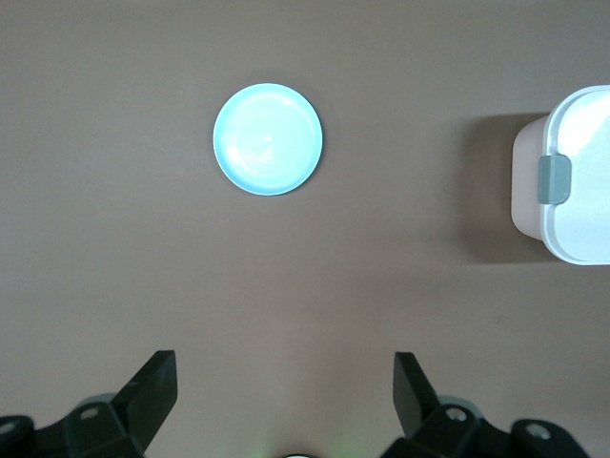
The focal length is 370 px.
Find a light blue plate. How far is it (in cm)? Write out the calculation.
Location: (268, 129)
Edges: (267, 83), (267, 195)
Size in pixels = 195 - 83 = 112 px
Physical size ≈ 18.6 cm
Distance from the camera = focal length * physical size / size in pixels = 370 * 18.6 / 112 = 61.4 cm
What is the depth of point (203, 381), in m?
0.703
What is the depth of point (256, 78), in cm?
62.8
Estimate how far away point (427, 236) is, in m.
0.658
